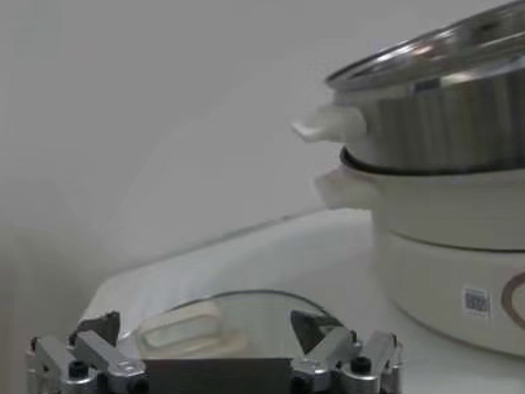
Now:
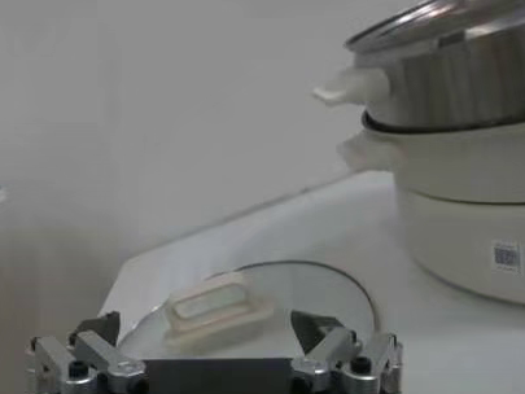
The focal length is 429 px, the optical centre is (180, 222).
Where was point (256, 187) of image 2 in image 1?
[238, 212]
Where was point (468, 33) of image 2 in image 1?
[444, 80]
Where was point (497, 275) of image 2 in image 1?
[467, 320]
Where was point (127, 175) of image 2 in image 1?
[109, 194]
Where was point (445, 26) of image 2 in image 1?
[421, 72]
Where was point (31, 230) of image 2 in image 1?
[9, 244]
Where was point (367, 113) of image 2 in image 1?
[346, 149]
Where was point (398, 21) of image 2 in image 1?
[378, 59]
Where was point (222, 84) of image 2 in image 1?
[208, 109]
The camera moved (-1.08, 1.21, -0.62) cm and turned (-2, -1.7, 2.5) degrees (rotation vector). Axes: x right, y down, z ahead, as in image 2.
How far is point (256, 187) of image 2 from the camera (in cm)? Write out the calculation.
In image 1: (238, 212)
Lens distortion: small
With the camera's turn undone = (238, 212) rotated by (2, 1.7, -2.5) degrees = (250, 194)
Disparity in y = 194 − 187 = 7 px, too small to triangulate
Depth ≈ 73.6 cm
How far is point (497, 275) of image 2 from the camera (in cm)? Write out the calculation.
In image 1: (467, 320)
Lens distortion: small
With the camera's turn undone = (467, 320) rotated by (2, 1.7, -2.5) degrees = (487, 293)
Disparity in y = 293 − 275 = 18 px
Pixels from centre = 293 − 222 = 71 px
Depth = (focal length × move down − pixels from centre × move ahead) / disparity = (429 × 1.21 − 71 × (-0.62)) / 18 = (519.09 − (-44.02)) / 18 = 563.11 / 18 = 31.3 cm
